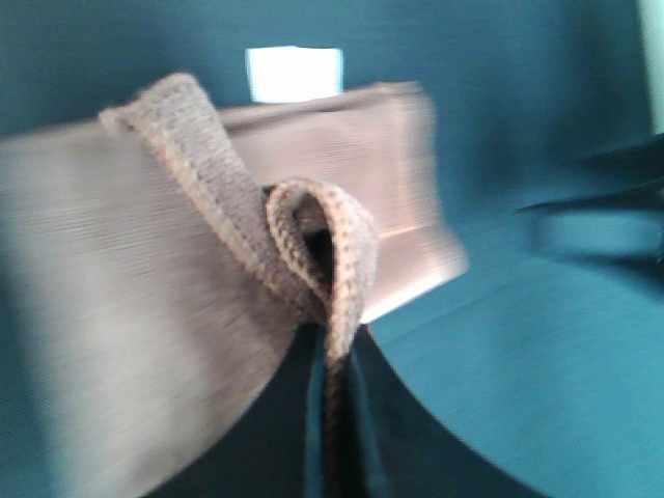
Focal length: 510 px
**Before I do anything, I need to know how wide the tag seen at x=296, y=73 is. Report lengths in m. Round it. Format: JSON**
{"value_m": 0.03}

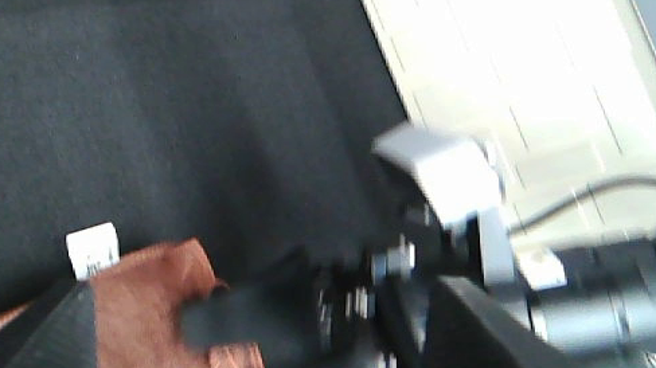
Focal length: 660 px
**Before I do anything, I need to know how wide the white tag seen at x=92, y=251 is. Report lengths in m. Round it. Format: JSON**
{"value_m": 0.03}

